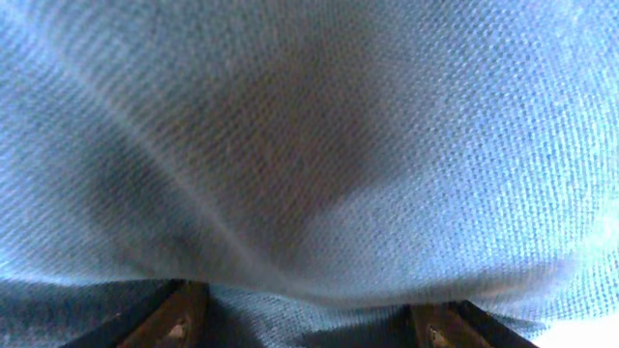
**You're looking through the wrist camera. How would you move to aim straight at the fabric near [340, 156]? Answer in inches. Leave out the unit. Use signs: + is right and down.**
0.3, -1.9

**the depth at the fabric near [340, 156]? Answer in inches. Leave out the unit.**
2.5

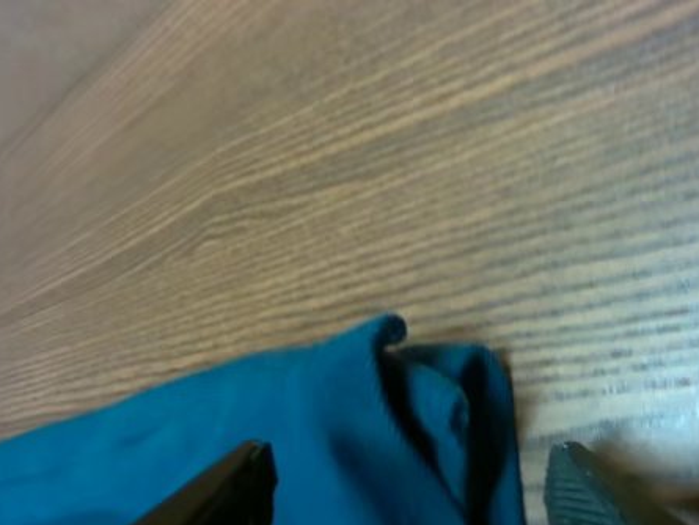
**the depth at the cloth near [384, 418]? Answer in inches. Leave out the unit.**
4.9

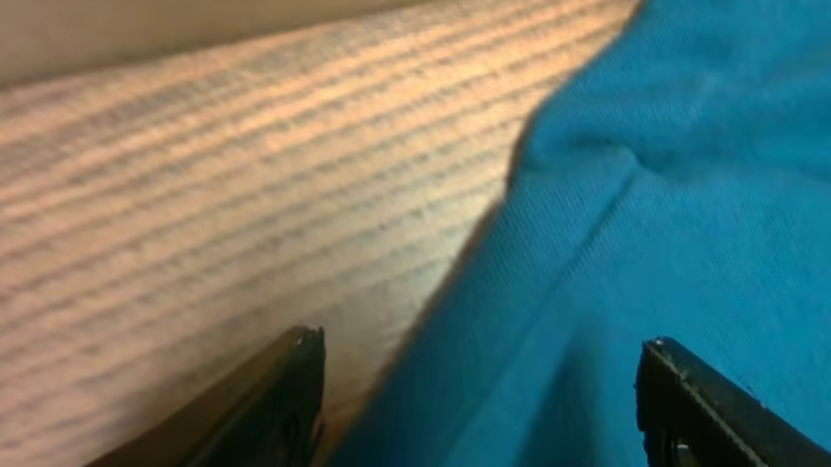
**the depth at the fabric near [765, 209]? Answer in inches. Leave out the unit.**
5.5

